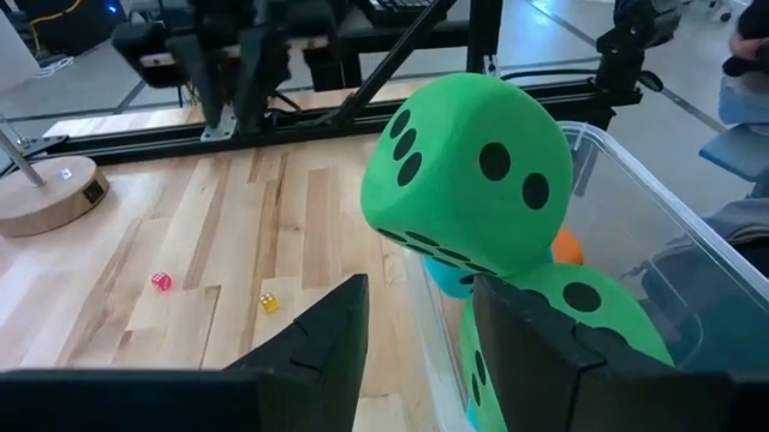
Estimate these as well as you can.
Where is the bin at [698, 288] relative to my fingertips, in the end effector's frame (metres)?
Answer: 0.183 m right, 0.067 m down, 0.115 m forward
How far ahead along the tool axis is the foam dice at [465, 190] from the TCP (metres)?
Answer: 0.058 m
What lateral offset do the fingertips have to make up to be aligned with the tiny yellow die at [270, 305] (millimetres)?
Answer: 129 mm left
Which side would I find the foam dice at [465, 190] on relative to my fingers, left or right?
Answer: right
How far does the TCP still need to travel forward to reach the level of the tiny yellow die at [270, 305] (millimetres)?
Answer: 243 mm
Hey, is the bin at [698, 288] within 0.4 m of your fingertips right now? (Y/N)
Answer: Y
